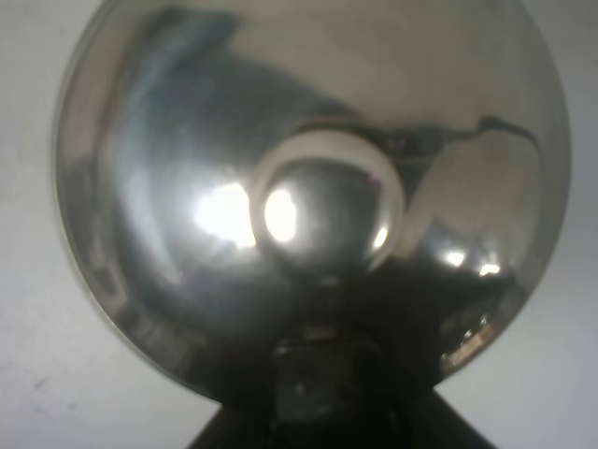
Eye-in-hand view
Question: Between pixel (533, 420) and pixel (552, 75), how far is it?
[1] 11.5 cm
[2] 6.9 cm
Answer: [1]

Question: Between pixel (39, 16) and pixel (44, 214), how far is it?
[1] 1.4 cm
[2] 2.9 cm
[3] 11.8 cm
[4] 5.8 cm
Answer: [4]

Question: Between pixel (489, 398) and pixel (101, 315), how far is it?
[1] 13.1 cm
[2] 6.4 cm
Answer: [1]

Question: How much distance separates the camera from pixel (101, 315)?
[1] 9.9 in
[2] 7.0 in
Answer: [2]

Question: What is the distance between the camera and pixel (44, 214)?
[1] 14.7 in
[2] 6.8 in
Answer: [2]

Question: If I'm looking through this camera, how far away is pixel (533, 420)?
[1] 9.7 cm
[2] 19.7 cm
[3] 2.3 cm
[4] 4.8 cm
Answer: [2]

